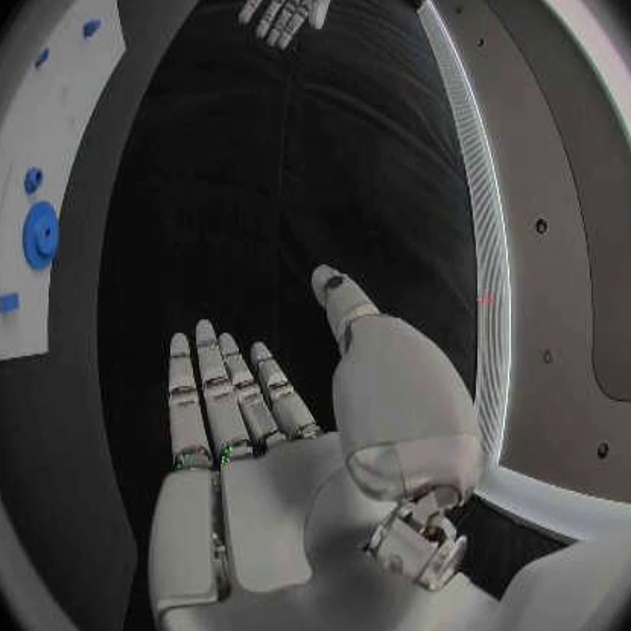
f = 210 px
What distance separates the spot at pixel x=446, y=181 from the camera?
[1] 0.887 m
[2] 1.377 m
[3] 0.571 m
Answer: [1]
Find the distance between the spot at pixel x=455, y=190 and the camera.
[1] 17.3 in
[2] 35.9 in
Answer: [2]
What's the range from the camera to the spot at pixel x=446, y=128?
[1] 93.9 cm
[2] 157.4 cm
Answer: [1]
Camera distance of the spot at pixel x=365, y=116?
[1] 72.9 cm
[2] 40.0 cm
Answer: [1]
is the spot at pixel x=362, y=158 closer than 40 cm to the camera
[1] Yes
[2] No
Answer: [2]
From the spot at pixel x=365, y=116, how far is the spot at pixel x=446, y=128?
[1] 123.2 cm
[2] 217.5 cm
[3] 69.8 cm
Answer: [3]
